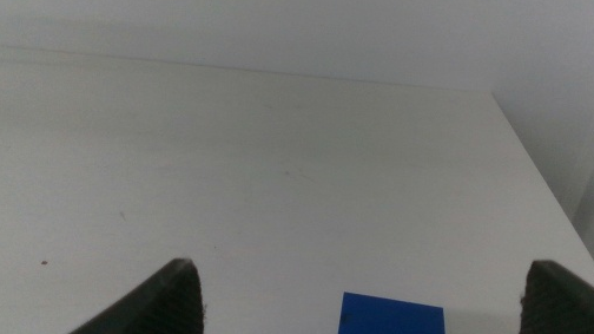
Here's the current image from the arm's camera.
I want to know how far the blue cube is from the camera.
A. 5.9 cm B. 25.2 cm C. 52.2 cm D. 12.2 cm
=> B.
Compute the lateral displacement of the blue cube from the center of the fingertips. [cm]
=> 1.9 cm right
